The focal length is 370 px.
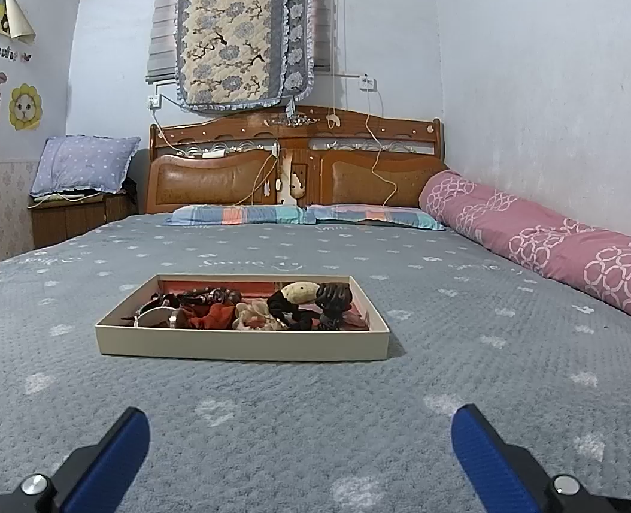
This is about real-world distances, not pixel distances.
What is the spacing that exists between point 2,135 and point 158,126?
1.008 m

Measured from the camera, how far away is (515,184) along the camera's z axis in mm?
1361

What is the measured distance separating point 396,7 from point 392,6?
25 millimetres

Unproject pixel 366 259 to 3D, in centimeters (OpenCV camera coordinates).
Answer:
(12.9, 0.6, 94.1)

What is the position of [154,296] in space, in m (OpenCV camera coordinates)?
(-0.251, 0.058, 0.537)

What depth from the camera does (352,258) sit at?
96.1 centimetres

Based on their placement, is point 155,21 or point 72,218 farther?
point 155,21

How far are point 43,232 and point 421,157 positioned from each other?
231.8 cm

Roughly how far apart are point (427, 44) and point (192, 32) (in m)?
1.478

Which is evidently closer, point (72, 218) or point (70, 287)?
point (70, 287)

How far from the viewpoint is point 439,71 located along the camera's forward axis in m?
2.093

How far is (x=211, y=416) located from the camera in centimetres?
27.4

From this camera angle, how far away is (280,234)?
1.344 m

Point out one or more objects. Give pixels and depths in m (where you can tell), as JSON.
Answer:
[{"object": "rolled pink quilt", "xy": [626, 265]}, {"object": "shallow beige tray", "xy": [237, 349], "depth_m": 0.369}]

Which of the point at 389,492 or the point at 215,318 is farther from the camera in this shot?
the point at 215,318

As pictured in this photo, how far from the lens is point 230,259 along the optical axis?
0.881 metres

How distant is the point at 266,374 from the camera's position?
0.349 metres

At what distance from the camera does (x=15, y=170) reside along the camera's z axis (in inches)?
62.88
